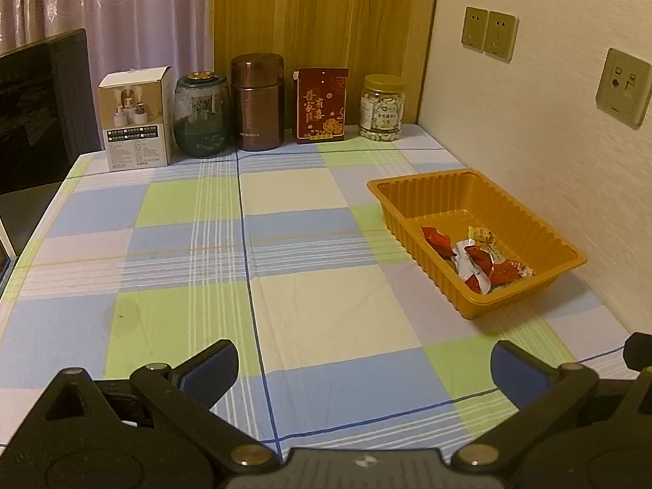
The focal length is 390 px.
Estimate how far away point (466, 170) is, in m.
0.64
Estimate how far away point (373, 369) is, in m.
0.39
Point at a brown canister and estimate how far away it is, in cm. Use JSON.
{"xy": [259, 102], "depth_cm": 72.3}
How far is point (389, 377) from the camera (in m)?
0.38
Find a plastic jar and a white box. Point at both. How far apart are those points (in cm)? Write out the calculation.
Plastic jar: pixel (382, 107), depth ≈ 81.4 cm
White box: pixel (137, 118), depth ≈ 62.1 cm
Difference across the image ≈ 47.5 cm
Depth difference = 81.4 − 62.1 = 19.3 cm
Total distance = √(difference across the image² + depth difference²) = √(47.5² + 19.3²) = 51.3 cm
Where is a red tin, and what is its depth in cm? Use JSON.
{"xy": [322, 105], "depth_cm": 77.4}
